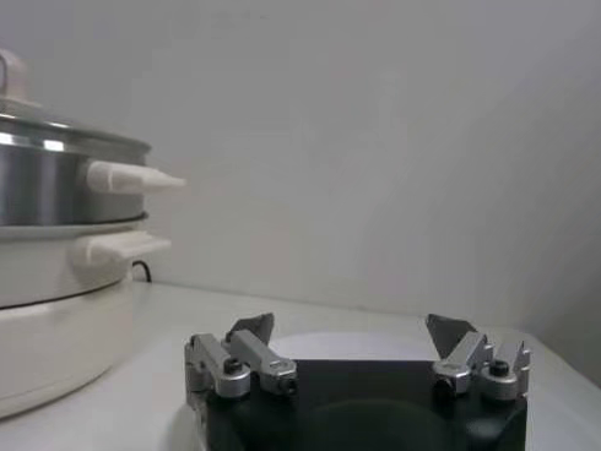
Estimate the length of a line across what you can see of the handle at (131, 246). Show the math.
Physical size ≈ 8.6 cm
Edge pixels: (73, 253), (169, 242)
Apparent size = √((169 − 73)² + (253 − 242)²) = 97 px
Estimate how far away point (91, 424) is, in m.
0.315
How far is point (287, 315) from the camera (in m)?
0.615
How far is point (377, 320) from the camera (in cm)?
63.3
